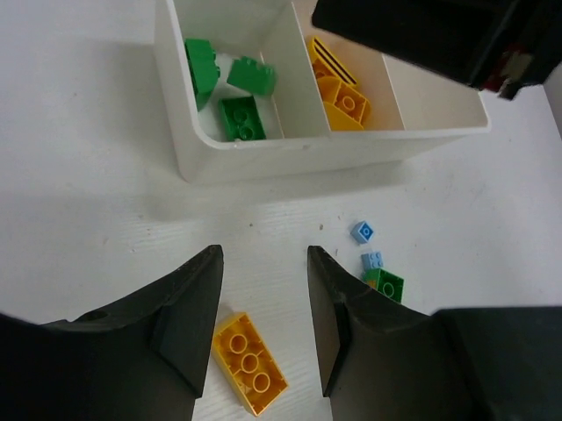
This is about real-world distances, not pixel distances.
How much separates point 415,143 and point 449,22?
17.4 cm

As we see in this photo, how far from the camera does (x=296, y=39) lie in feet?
0.900

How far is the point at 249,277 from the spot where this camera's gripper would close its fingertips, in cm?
13.1

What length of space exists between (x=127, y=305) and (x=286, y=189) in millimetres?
237

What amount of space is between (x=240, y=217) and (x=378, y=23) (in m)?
0.180

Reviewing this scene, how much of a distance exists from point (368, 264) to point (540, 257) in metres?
0.327

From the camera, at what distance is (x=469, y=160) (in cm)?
45.7

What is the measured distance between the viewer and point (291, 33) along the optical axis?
279 mm

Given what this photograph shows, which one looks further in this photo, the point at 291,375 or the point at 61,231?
the point at 291,375

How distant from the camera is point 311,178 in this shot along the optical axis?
0.327 m

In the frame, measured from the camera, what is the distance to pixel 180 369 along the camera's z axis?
84mm

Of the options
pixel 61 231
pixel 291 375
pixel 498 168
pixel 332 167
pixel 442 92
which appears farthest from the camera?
pixel 498 168

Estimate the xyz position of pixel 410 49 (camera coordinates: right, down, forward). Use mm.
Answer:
(51, -66, 136)

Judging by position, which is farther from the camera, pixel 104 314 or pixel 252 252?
pixel 252 252

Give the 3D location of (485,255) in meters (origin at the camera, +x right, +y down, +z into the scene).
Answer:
(0.252, 0.050, 0.425)

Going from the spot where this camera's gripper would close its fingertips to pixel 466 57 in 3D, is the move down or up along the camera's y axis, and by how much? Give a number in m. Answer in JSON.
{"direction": "up", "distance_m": 0.074}

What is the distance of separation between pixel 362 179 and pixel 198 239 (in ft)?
0.602

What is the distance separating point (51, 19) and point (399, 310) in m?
0.309

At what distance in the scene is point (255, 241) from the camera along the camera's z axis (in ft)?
0.932

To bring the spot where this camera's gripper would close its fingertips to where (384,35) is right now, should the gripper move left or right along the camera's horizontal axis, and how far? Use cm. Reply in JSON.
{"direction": "right", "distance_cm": 4.8}

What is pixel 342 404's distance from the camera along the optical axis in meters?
0.080

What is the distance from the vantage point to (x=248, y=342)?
24.3 cm

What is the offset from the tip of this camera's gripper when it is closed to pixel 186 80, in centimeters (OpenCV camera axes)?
(-4.7, -9.0, 3.8)

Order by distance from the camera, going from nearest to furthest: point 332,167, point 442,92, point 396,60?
point 332,167 < point 442,92 < point 396,60

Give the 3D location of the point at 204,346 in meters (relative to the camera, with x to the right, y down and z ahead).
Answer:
(-0.025, 0.042, 0.110)

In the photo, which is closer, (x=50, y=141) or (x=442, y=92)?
(x=50, y=141)

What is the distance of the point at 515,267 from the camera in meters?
0.451
